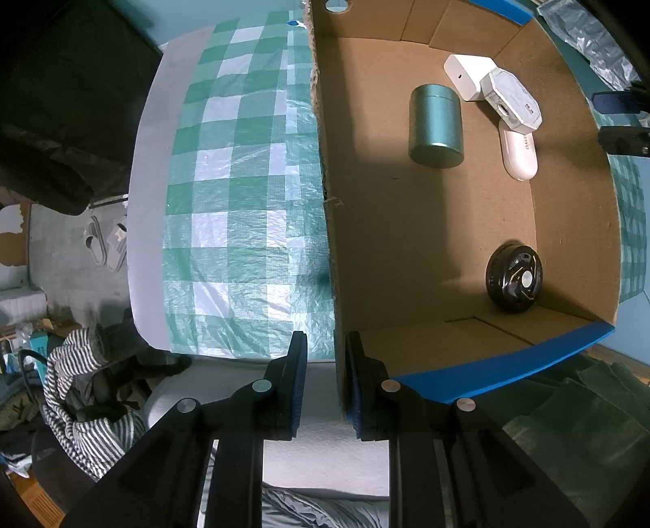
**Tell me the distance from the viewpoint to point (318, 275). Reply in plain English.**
The z-distance from the camera to point (318, 275) is 18.6 centimetres.

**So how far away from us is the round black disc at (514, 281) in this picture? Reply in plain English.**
The distance between the lens and the round black disc at (514, 281) is 15.9 centimetres.

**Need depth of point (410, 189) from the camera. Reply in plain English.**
The distance between the lens and point (410, 189) is 18.1 centimetres.

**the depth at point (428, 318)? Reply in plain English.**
Looking through the camera, point (428, 318) is about 18.8 centimetres away.

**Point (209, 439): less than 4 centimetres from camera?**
nope

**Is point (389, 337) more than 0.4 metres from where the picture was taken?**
nope

